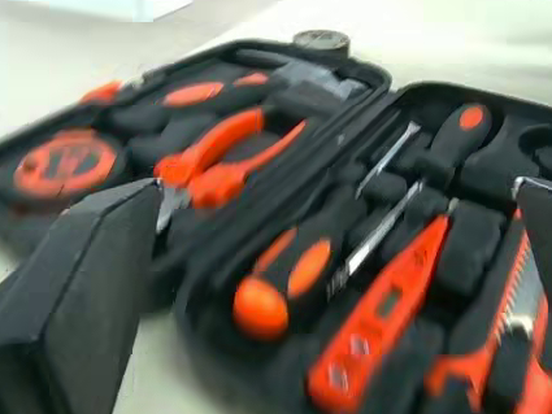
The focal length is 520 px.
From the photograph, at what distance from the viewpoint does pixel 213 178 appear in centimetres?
24.0

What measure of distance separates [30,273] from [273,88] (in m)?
0.274

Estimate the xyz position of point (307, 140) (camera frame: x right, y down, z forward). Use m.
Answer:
(0.016, -0.035, 0.266)

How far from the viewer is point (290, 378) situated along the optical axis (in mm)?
163

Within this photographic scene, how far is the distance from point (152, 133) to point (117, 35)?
25.6 centimetres

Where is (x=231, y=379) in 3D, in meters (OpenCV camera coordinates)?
(-0.014, 0.053, 0.162)

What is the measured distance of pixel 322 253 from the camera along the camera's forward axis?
206mm

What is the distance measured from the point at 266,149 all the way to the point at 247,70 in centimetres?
11.2

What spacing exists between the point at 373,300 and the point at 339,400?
42 millimetres

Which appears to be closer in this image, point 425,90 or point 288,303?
point 288,303

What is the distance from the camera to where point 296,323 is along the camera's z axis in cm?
18.9

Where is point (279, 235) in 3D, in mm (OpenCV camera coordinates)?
(2, 12, 220)

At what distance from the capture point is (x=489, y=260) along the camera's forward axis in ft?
0.684

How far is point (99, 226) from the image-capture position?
0.248 ft

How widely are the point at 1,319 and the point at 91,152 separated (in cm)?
20.7

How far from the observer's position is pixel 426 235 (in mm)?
219

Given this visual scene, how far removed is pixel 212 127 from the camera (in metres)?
0.280

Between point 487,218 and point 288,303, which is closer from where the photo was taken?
point 288,303

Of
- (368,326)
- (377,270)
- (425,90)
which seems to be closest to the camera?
(368,326)

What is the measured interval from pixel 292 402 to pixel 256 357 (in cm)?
2.6

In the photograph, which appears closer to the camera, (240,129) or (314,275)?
(314,275)

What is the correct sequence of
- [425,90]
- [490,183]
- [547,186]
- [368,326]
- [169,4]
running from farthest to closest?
[169,4], [425,90], [490,183], [368,326], [547,186]

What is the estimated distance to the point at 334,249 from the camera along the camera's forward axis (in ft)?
0.693
